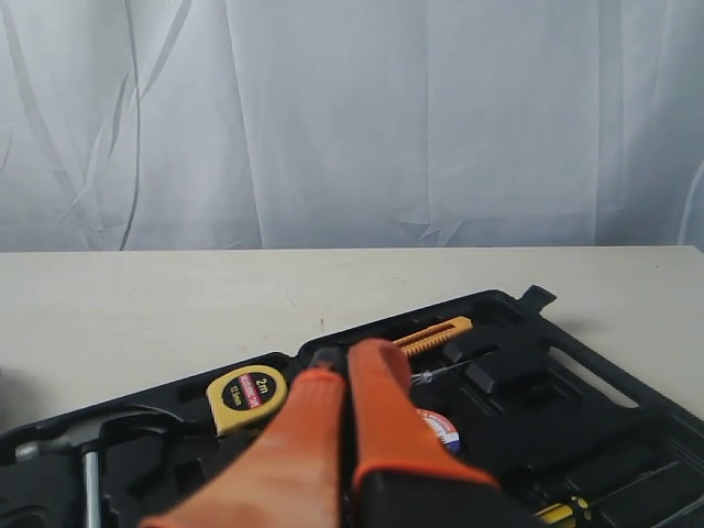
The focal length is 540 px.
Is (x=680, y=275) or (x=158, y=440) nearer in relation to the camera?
(x=158, y=440)

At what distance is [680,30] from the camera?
657 millimetres

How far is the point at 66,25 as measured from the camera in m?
0.707

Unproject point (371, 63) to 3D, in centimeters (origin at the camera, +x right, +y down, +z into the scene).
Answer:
(2.6, -23.0, 69.3)

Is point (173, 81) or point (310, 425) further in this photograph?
point (173, 81)

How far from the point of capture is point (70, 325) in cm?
57.2

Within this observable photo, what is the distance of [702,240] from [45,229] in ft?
3.073

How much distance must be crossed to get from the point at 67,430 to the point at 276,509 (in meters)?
0.396

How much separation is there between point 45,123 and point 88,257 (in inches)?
7.91

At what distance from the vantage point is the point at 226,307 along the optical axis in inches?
23.18

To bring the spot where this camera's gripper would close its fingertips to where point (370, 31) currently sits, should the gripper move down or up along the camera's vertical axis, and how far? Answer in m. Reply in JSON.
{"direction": "up", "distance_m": 0.297}

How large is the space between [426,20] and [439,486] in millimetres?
681

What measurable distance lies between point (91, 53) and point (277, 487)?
0.780 metres

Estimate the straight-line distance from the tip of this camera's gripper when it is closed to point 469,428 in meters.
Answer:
0.293

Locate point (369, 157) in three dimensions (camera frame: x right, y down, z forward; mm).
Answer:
(25, -117, 738)

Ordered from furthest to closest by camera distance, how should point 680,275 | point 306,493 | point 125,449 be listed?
1. point 680,275
2. point 125,449
3. point 306,493

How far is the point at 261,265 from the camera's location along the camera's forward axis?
681 mm

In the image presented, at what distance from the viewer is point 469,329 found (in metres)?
0.480

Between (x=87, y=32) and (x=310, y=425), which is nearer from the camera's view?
(x=310, y=425)

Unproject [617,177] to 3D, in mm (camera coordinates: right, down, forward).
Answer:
(355, -88, 727)

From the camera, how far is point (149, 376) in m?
0.484

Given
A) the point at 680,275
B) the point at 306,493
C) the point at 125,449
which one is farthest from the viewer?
the point at 680,275

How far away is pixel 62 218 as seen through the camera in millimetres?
808

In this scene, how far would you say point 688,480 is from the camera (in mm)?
350

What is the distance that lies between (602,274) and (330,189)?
36.1 cm

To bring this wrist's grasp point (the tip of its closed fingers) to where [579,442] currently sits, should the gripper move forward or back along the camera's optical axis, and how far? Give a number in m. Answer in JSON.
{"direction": "forward", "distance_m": 0.247}

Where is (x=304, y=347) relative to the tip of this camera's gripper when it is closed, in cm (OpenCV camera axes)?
(-3.9, 5.6, 33.9)
